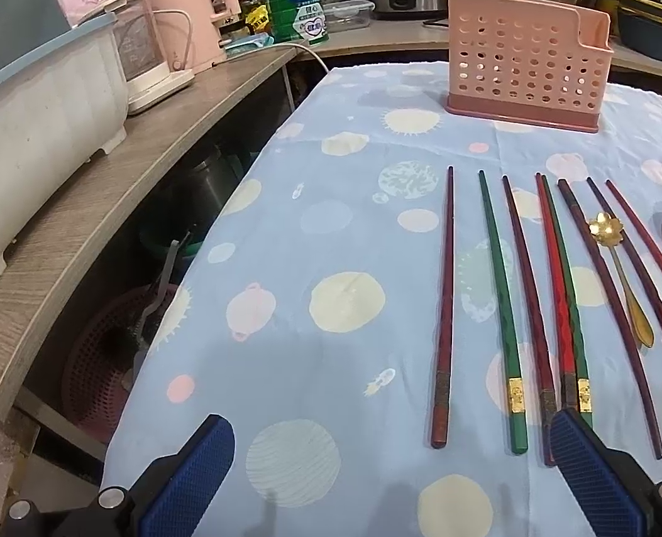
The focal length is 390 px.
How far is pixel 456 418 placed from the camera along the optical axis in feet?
0.56

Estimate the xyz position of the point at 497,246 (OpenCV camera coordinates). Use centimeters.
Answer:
(11.2, -1.6, 24.6)

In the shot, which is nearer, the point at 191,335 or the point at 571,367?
the point at 571,367

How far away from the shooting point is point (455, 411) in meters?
0.17

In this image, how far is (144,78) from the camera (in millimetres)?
562

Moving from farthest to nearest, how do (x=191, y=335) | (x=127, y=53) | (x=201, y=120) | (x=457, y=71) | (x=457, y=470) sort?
(x=127, y=53) > (x=201, y=120) > (x=457, y=71) > (x=191, y=335) > (x=457, y=470)

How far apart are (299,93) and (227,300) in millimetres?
743

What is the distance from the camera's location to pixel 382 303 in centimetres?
23.1

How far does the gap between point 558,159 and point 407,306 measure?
0.745 feet

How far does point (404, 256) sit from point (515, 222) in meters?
0.09

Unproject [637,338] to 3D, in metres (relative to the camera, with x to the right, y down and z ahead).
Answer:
(0.180, 0.039, 0.174)

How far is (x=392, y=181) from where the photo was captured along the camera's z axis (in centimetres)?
32.1

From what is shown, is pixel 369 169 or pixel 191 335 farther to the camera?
pixel 369 169

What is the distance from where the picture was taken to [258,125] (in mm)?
817

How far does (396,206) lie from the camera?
0.30 metres

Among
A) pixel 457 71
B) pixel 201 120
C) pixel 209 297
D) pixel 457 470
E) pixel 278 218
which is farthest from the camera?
pixel 201 120

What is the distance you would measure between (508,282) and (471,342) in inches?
2.11

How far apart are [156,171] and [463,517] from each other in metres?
0.38

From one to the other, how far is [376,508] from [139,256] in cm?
68.4

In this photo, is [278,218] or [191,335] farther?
[278,218]

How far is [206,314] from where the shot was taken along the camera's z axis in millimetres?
256

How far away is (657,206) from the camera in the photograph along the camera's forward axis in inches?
9.68

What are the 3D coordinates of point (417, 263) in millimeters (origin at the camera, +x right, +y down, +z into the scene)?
(57, -4, 250)
